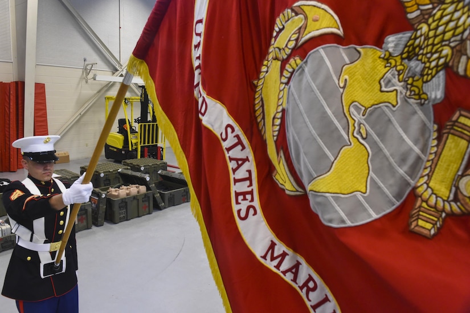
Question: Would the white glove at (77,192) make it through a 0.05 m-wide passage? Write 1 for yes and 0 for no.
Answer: 0

